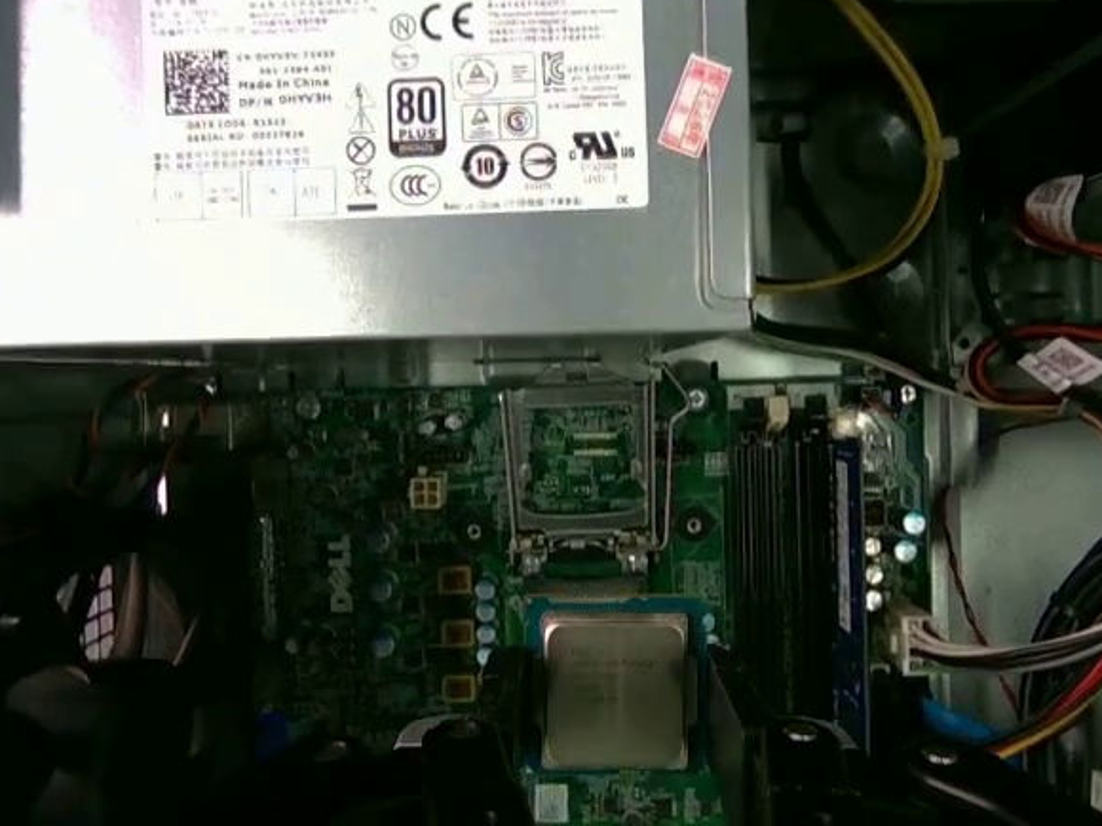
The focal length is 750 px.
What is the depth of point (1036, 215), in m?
0.204
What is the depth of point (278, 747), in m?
0.253
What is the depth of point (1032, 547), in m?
0.271
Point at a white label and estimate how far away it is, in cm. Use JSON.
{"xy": [394, 80], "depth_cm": 11.6}
